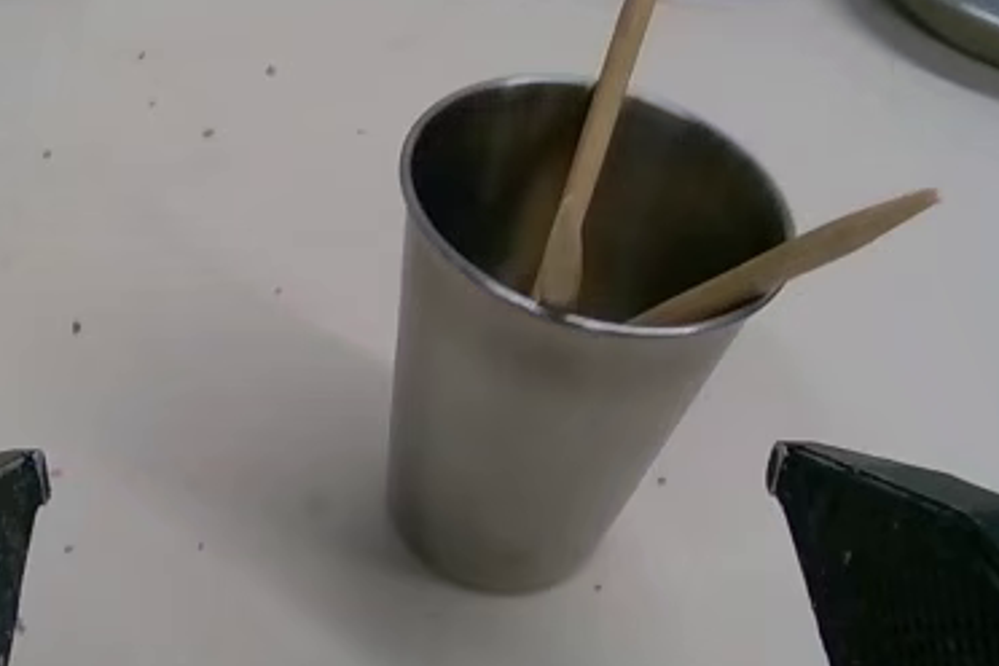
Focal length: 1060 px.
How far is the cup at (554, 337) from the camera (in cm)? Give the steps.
Real size ≈ 5.5 cm
Edge pixels: (398, 330), (728, 345)
Size in the image = √((728 - 398)² + (345 - 330)²) = 330 px
Distance = focal length × real size / size in the image = 1060 × 5.5 / 330 = 17.7 cm
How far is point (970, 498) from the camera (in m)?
0.08
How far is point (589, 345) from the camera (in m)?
0.16
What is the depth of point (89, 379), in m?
0.25
